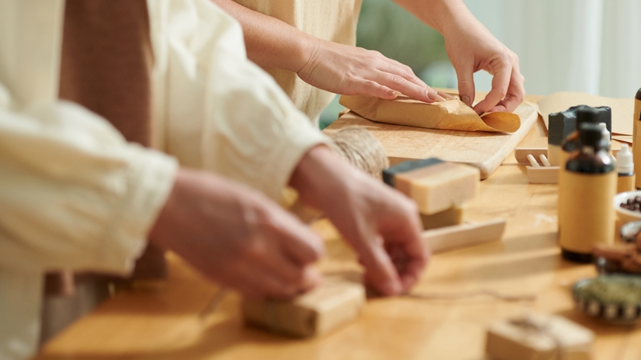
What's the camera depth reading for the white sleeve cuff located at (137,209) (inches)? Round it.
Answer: 32 inches
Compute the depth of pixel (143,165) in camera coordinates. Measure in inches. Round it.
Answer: 32 inches
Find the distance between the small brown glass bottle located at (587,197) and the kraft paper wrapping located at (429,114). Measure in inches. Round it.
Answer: 18 inches
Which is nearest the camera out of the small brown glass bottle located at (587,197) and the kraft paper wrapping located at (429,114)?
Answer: the small brown glass bottle
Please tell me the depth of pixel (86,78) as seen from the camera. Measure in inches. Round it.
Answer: 37 inches
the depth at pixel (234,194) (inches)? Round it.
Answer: 33 inches
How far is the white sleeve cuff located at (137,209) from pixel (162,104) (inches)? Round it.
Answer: 8 inches
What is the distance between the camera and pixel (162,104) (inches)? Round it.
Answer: 39 inches
